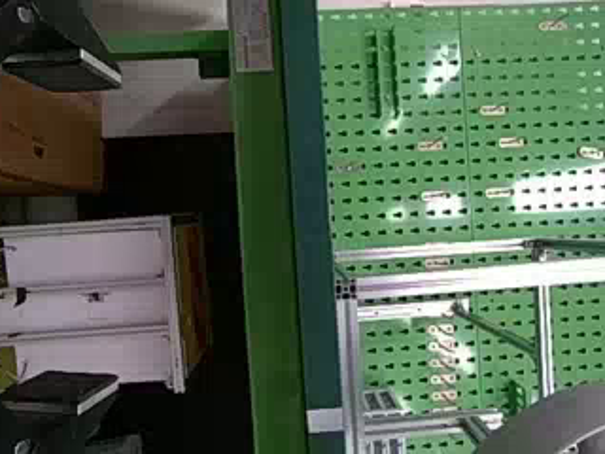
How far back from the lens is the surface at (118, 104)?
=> 51.8 in or so.
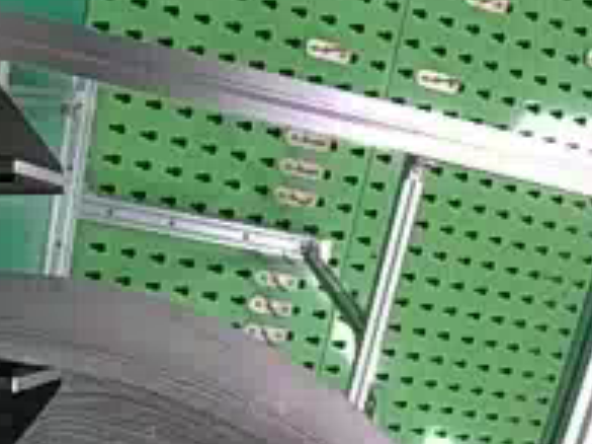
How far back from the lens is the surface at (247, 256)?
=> 45.4 in or so.
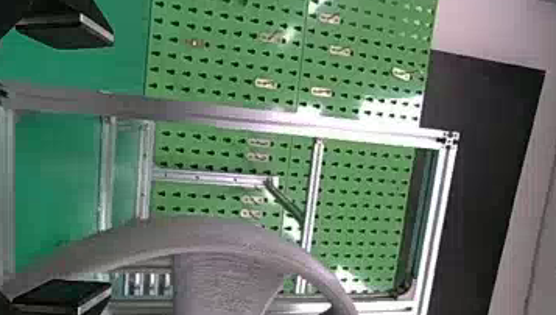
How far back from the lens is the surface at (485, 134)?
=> 58.4 in or so.
